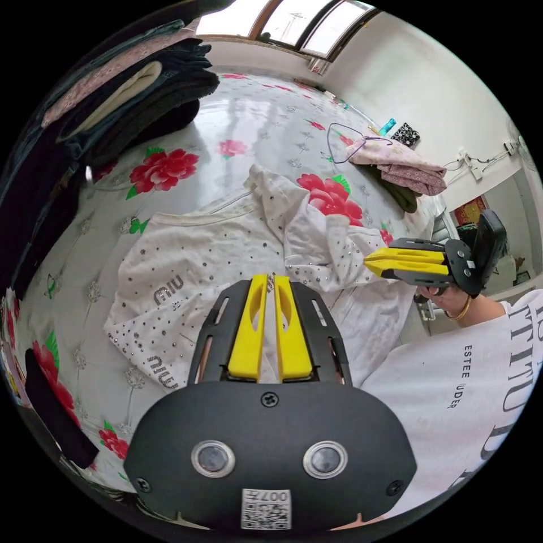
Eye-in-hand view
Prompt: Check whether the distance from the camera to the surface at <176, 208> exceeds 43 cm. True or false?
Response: false

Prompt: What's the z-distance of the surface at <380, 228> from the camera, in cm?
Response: 40.0 cm

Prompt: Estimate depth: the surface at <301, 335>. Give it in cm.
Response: 7.7 cm

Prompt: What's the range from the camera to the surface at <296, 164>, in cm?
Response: 36.2 cm

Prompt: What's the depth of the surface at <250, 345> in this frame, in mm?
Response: 71 mm

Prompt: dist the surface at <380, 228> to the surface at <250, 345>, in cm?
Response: 49.4 cm

